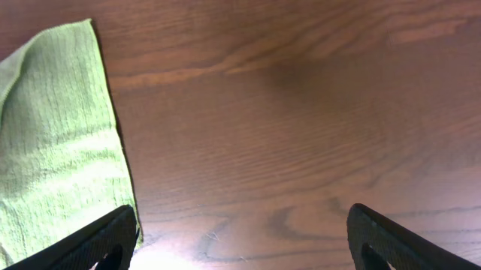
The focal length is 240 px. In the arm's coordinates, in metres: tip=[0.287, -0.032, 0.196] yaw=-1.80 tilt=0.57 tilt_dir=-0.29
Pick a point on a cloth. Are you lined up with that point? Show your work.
Cloth: pixel (65, 179)
Going straight down, the gripper lands at: (232, 186)
Gap right in the image ≈ -0.201 m
Gap up in the image ≈ 0.005 m
Image right, in the arm's axes = (cos(yaw), sin(yaw)) = (cos(-1.80), sin(-1.80)) = (-0.227, -0.974)
Image up, in the arm's axes = (-sin(yaw), cos(yaw)) = (0.974, -0.227)
Move = gap right · image right + gap up · image up = -0.201 · (-0.227, -0.974) + 0.005 · (0.974, -0.227) = (0.050, 0.195) m
New position = tip + move = (0.287, -0.032) + (0.050, 0.195) = (0.337, 0.163) m
Length of the move = √(0.050² + 0.195²) = 0.201 m
Lined up (within 0.02 m)? 0.201 ≥ 0.02, so no
